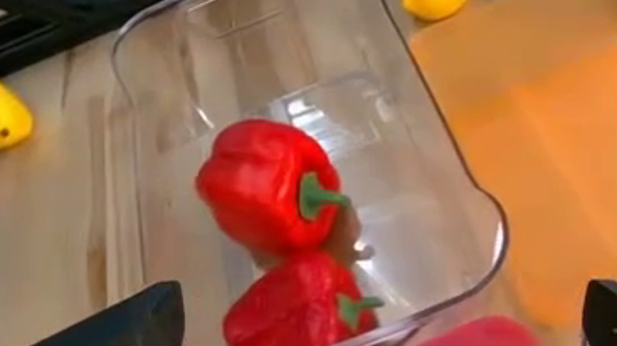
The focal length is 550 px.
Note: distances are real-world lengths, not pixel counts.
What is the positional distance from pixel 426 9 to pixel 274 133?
0.18 m

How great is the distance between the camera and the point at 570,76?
0.36 m

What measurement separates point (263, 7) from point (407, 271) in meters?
0.29

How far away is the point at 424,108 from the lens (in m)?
0.29

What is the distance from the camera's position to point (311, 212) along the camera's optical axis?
31.3 cm

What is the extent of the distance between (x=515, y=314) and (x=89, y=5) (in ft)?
1.55

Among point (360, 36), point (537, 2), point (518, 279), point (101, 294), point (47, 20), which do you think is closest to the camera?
point (518, 279)

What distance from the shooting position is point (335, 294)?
0.27 meters

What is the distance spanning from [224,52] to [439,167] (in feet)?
0.75

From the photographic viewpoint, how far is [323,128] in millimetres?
405

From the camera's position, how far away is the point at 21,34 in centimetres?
58.2

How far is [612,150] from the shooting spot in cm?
32.3

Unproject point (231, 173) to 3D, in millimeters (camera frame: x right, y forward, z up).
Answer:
(-42, 307, -1)

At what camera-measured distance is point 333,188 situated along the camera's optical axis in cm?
32.9

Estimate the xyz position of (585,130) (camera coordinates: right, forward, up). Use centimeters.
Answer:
(17.5, 33.6, 2.7)

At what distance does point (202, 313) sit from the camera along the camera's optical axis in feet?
1.15

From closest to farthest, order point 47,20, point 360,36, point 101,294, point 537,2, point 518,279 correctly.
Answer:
point 518,279, point 537,2, point 101,294, point 360,36, point 47,20

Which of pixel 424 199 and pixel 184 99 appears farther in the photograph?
pixel 184 99

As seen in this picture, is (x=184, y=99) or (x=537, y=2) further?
(x=184, y=99)

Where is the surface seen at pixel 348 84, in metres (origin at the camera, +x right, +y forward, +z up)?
(0.032, 0.421, 0.066)

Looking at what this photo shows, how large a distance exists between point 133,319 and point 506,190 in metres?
0.29

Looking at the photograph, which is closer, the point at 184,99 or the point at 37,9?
the point at 184,99

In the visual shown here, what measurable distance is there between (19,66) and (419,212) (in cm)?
44.3
